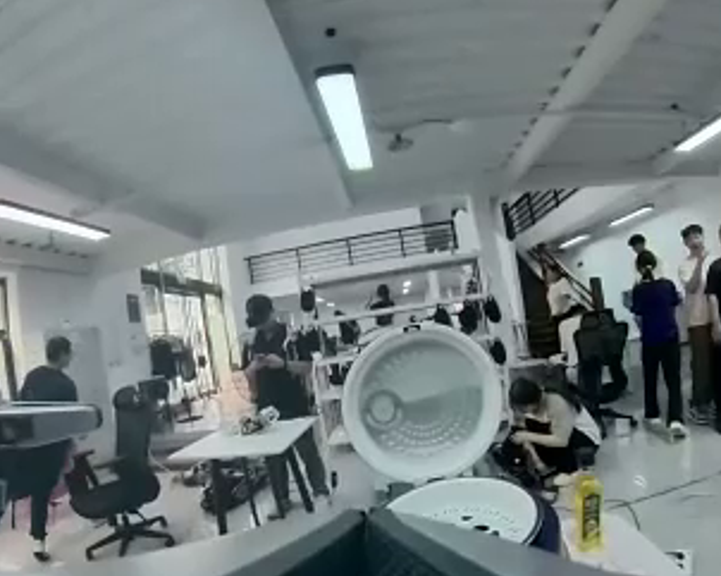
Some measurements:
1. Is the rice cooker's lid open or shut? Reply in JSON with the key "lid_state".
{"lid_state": "open"}
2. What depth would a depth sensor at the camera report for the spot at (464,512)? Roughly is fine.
approximately 0.5 metres
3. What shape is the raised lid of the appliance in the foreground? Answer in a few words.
Round
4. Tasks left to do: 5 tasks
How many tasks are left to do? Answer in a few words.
5 tasks
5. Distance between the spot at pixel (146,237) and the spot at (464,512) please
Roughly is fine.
approximately 4.6 metres
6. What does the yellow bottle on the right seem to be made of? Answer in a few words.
Plastic
